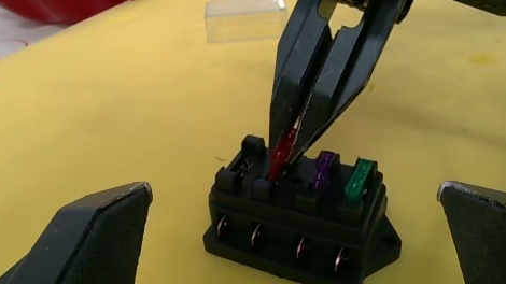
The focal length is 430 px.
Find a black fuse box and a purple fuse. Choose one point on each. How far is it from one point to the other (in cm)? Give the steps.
Black fuse box: pixel (292, 230), depth ≈ 15.7 cm
Purple fuse: pixel (325, 160), depth ≈ 16.1 cm
Gap across the image ≈ 2.9 cm
Depth gap = 16.1 - 15.7 = 0.4 cm
Straight-line distance = √(gap across the image² + depth gap²) = √(2.9² + 0.4²) = 2.9 cm
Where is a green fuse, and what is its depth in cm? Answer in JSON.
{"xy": [364, 166], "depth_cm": 15.5}
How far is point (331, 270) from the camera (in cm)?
15.4
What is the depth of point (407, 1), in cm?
15.3
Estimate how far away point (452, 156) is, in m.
0.208
